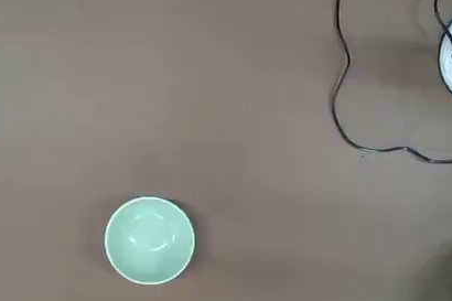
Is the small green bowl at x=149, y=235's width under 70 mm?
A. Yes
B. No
B
